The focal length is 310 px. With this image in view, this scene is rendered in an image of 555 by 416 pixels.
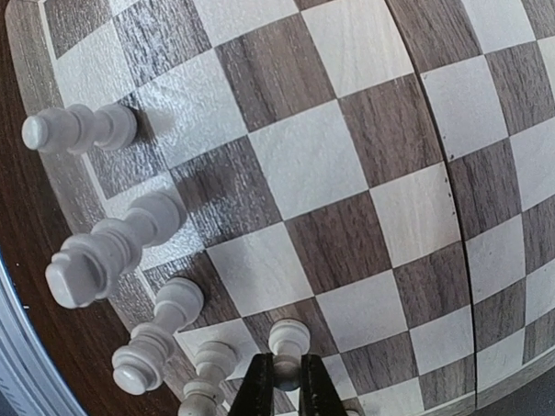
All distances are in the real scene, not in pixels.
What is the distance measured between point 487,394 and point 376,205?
13.2cm

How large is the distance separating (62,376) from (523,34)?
0.331m

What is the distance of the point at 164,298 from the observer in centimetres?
10.0

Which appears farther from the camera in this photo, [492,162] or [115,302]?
[115,302]

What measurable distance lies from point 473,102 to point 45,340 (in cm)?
27.3

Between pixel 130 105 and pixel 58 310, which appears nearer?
pixel 130 105

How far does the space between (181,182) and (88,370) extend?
16.6 centimetres

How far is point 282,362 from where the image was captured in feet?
0.279

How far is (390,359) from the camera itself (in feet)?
0.379

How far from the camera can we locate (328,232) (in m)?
0.103

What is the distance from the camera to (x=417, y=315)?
0.109m

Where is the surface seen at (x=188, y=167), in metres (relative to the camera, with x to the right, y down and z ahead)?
(-0.029, -0.013, 0.100)

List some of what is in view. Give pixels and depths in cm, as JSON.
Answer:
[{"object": "white pawn", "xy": [288, 338], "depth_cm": 10.8}, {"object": "board", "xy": [350, 168], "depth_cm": 9.6}]

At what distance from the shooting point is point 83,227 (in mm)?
110

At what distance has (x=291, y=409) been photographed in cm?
6.3

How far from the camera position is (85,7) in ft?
0.282

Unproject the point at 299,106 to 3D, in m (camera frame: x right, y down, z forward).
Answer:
(0.007, -0.031, 0.092)

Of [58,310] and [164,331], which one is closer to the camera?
[164,331]
